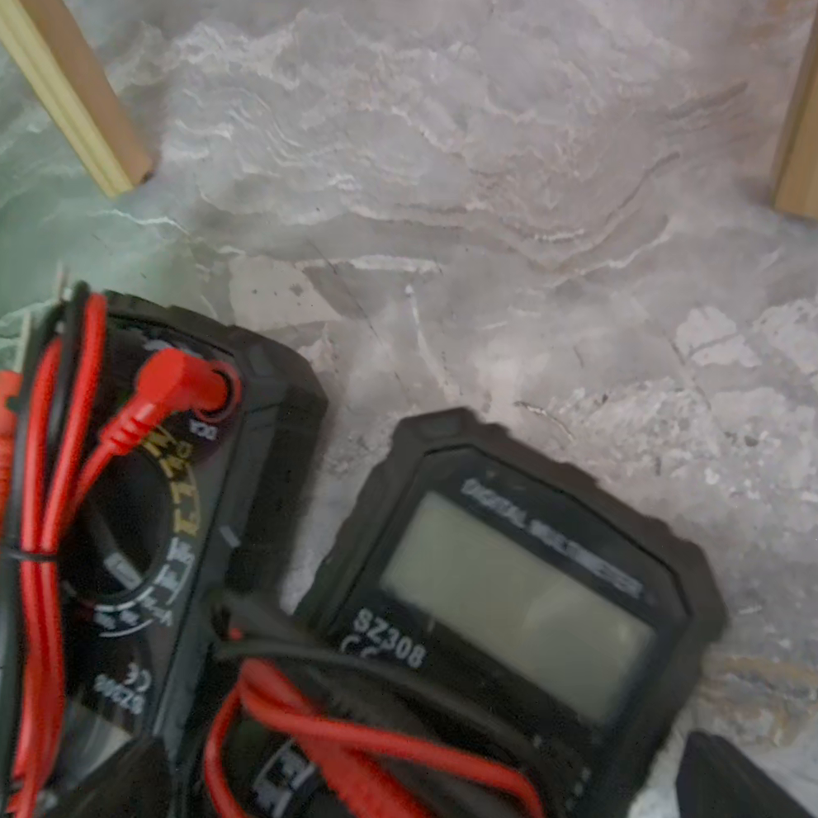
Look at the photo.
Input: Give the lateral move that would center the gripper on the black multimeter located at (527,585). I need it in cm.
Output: right: 1.6 cm
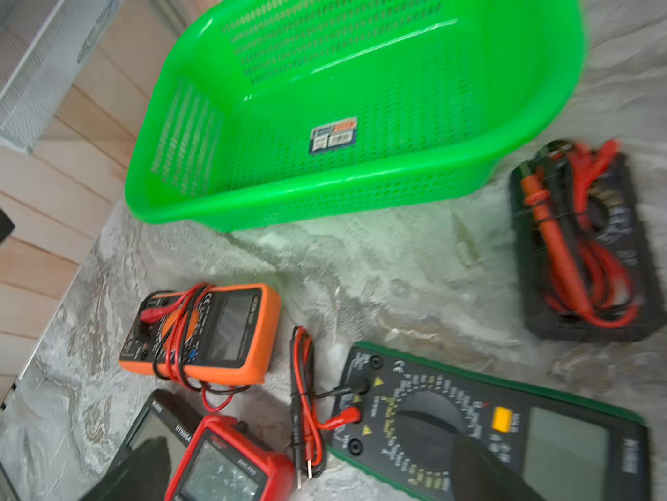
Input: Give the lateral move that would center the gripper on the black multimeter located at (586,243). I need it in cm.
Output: right: 16.3 cm
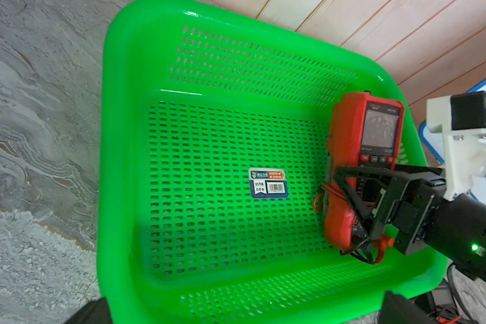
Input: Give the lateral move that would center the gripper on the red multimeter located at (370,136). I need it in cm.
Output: right: 13.8 cm
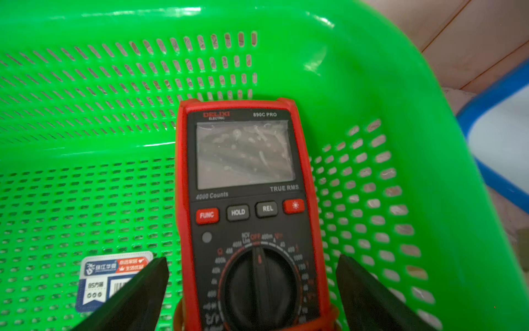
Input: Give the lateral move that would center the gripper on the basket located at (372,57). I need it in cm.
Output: right: 5.1 cm
